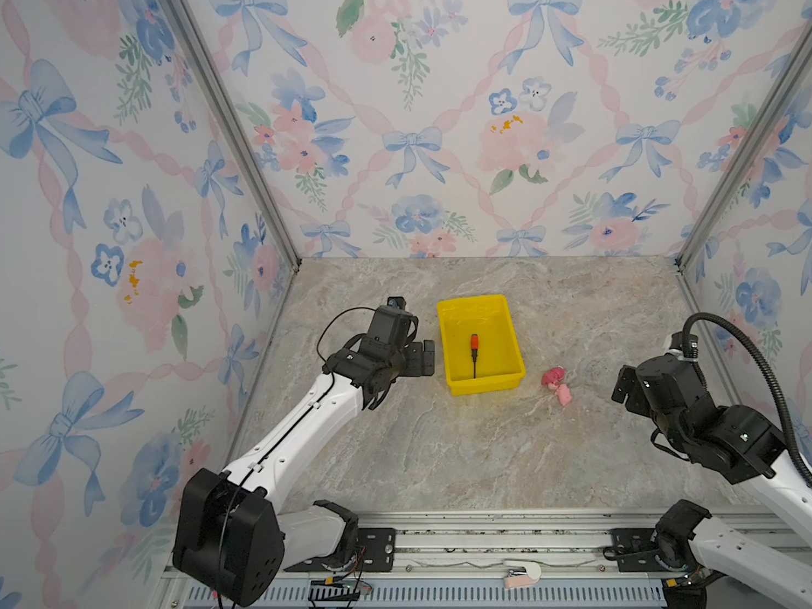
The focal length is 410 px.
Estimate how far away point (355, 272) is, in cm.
119.9
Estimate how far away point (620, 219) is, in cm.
115.3
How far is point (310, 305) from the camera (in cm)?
112.6
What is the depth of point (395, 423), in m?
0.916
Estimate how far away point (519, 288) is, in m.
1.161
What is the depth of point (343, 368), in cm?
57.0
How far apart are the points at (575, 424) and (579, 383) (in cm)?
10.4
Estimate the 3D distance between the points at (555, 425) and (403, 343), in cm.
43.9
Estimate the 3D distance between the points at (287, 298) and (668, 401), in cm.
103.7
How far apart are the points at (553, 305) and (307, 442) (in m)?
0.794
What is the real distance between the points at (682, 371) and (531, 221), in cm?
71.6
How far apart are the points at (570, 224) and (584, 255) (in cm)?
13.0
